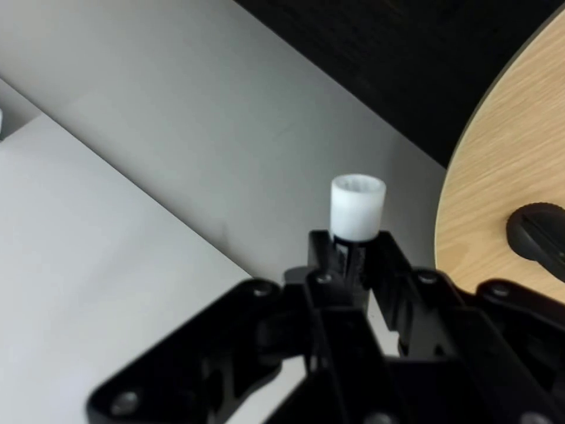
is the black lid near 541,232 behind the spot at pixel 412,108 depth-wise
Answer yes or no.
Answer: no
How far does the camera sit from the spot at pixel 354,89, in inches? Use a full sentence.
Answer: The range from the camera to the spot at pixel 354,89 is 47.7 inches.
Which of the spot at pixel 404,128 and the spot at pixel 446,350 is at the greater distance from the camera? Use a full sentence.
Answer: Comparing how far the spot at pixel 404,128 and the spot at pixel 446,350 are from the camera, the farther is the spot at pixel 404,128.
Tell me whether the spot at pixel 208,293 is closer to the camera than the spot at pixel 394,42. Answer yes or no.
Answer: yes
Depth of the spot at pixel 384,29 from the viewer, in inches? Use a full sentence.
Answer: The depth at the spot at pixel 384,29 is 45.2 inches.
So how far is the black lid near 541,232 from the spot at pixel 394,42, in inches? Use a full sentence.
Answer: The actual distance between the black lid near 541,232 and the spot at pixel 394,42 is close to 32.7 inches.
